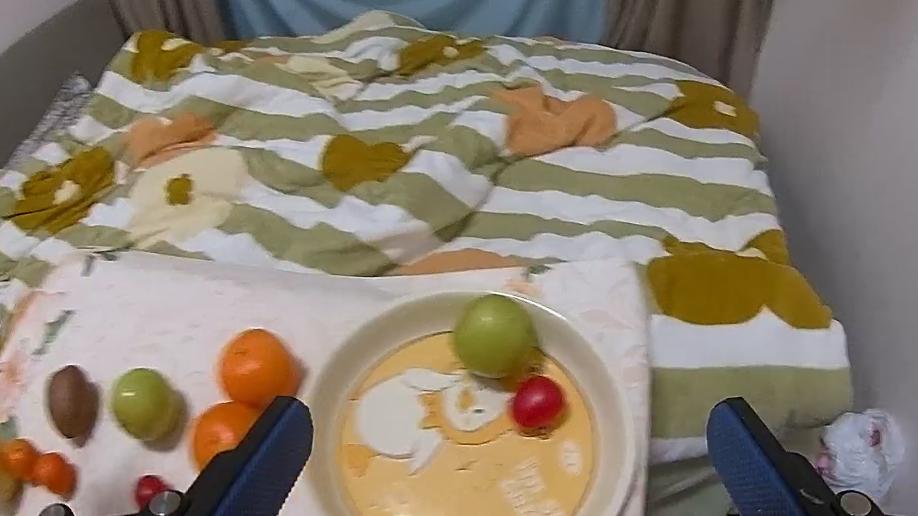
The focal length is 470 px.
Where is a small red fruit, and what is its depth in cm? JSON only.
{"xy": [538, 403], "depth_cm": 27.0}
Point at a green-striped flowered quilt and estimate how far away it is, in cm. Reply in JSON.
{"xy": [431, 177], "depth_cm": 65.8}
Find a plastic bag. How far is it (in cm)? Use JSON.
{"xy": [863, 449], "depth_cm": 49.2}
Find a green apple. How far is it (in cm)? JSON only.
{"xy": [496, 334], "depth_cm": 27.6}
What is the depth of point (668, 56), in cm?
122.1
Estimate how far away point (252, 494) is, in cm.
7.3
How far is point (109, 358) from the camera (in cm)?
30.7
